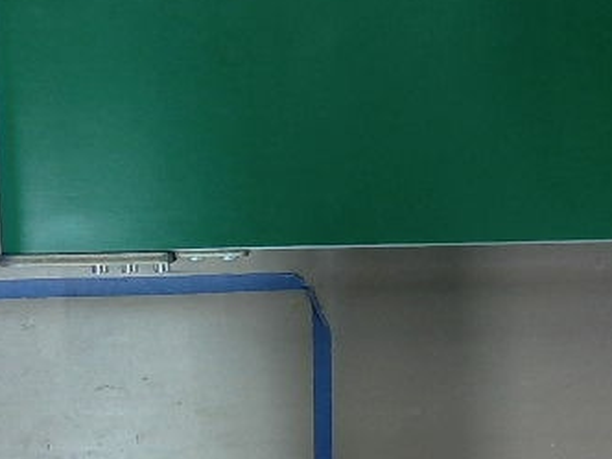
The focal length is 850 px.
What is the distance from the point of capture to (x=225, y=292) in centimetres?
45.6

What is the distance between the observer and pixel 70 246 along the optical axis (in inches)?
14.99

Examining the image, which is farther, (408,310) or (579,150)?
(408,310)

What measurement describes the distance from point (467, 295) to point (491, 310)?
15mm

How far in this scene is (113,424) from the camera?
0.455m

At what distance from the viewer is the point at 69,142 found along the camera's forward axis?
1.250 feet

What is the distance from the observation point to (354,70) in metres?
0.388

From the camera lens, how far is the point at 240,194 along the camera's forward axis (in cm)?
38.5

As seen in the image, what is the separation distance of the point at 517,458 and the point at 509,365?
52 millimetres

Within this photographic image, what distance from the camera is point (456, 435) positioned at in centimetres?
46.5

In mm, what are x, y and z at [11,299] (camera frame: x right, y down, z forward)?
(-158, 37, 450)

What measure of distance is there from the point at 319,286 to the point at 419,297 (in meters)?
0.054

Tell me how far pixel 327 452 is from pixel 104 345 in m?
0.135

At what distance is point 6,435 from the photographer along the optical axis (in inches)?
17.78

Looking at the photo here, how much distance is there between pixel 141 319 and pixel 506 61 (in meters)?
0.223

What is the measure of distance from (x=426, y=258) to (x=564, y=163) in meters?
0.096

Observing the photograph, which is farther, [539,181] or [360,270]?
[360,270]

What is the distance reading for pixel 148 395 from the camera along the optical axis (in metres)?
0.455

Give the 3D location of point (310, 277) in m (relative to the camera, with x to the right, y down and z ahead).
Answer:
(0.002, 0.026, 0.458)

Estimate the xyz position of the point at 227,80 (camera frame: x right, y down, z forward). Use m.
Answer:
(-0.035, -0.066, 0.385)

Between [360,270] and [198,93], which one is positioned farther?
[360,270]
